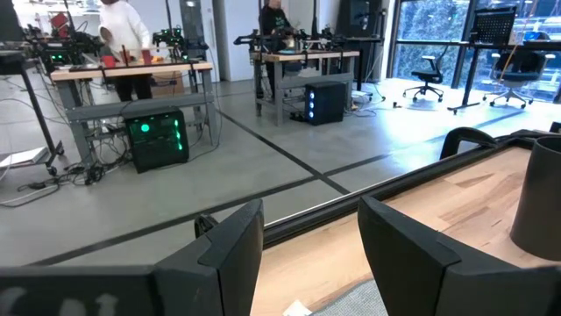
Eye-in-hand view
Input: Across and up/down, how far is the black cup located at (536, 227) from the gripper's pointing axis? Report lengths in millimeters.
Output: 292 millimeters to the right, 134 millimeters down
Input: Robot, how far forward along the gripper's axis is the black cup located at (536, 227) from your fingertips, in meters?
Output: 0.193 meters
